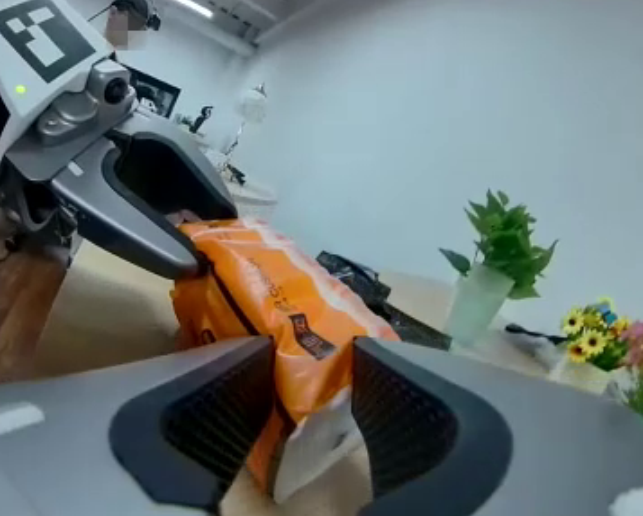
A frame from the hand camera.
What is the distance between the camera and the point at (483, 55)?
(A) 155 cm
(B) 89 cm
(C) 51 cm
(B) 89 cm
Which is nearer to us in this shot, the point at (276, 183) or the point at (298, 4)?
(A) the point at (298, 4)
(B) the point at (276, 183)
(B) the point at (276, 183)
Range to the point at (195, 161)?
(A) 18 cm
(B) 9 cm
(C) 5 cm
(A) 18 cm
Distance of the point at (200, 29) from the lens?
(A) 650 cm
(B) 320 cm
(B) 320 cm
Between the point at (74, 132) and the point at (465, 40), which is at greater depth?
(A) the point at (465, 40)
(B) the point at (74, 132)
(A) the point at (465, 40)
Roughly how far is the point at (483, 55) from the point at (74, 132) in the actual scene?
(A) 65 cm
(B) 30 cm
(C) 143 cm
(C) 143 cm
